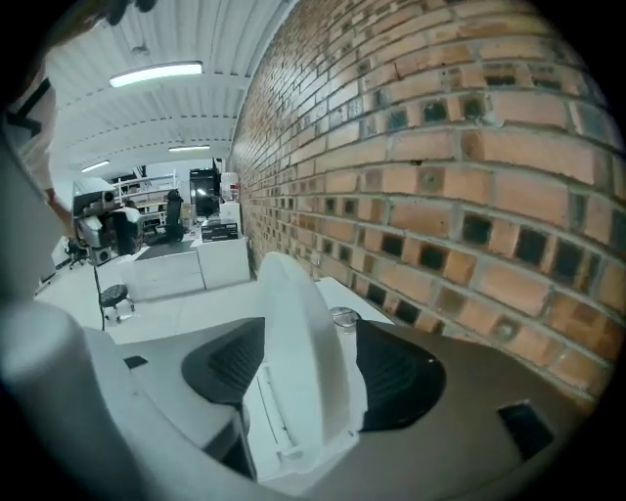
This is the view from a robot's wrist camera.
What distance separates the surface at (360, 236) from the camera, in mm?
329 mm.

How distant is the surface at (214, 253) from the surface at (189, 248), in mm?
306 mm.

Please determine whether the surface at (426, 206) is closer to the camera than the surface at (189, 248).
Yes.

